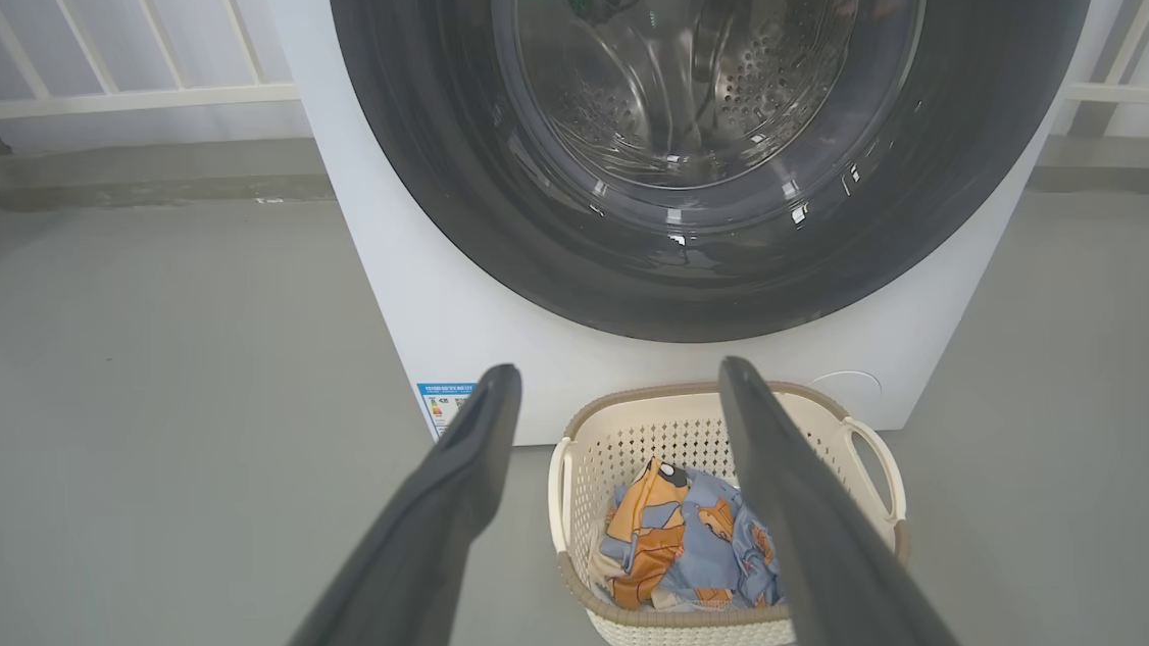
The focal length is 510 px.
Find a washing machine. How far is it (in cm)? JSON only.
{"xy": [682, 134], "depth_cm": 43.2}
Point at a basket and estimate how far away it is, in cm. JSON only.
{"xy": [655, 421], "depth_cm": 53.8}
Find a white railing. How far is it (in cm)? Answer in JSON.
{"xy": [115, 100], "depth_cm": 103.7}
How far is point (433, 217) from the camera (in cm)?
37.5
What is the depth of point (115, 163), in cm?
112.8
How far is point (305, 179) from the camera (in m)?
1.111
